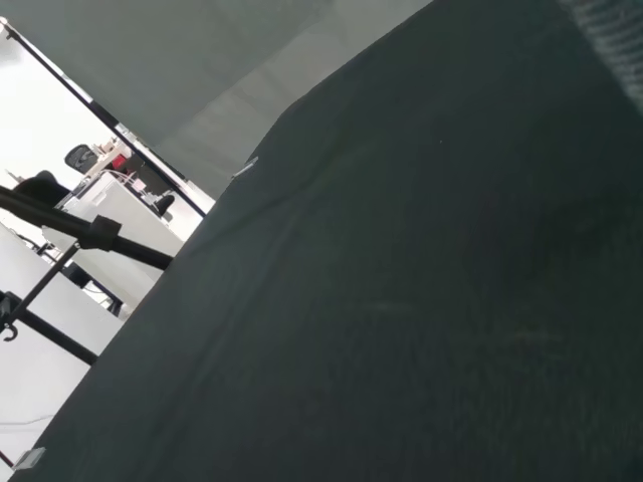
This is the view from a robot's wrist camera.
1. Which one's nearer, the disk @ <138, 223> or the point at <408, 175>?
Not found
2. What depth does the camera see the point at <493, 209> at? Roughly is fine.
29 cm
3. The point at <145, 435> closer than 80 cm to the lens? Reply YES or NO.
YES
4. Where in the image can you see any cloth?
<422, 300>
